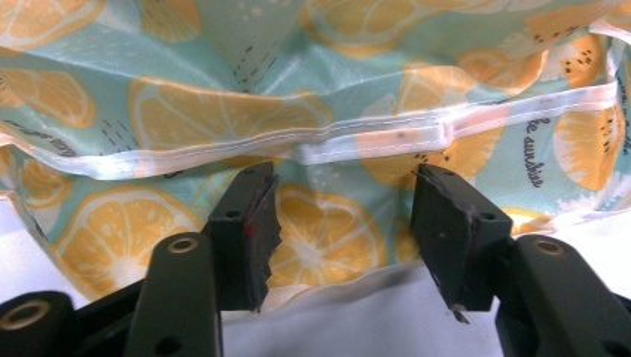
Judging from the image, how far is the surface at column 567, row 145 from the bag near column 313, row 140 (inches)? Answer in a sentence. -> The distance separating the surface at column 567, row 145 and the bag near column 313, row 140 is roughly 3.2 inches.
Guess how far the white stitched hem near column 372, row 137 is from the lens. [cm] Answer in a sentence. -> In this image, the depth of the white stitched hem near column 372, row 137 is roughly 9.4 centimetres.
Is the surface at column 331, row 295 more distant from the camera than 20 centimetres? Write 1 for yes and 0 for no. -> 0
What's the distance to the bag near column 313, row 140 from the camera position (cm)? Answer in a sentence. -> The distance between the lens and the bag near column 313, row 140 is 9.4 centimetres.
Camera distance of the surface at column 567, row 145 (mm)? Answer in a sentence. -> The camera is separated from the surface at column 567, row 145 by 101 millimetres.
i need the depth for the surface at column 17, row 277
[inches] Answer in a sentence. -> Along the camera's viewing axis, the surface at column 17, row 277 is 4.0 inches out.
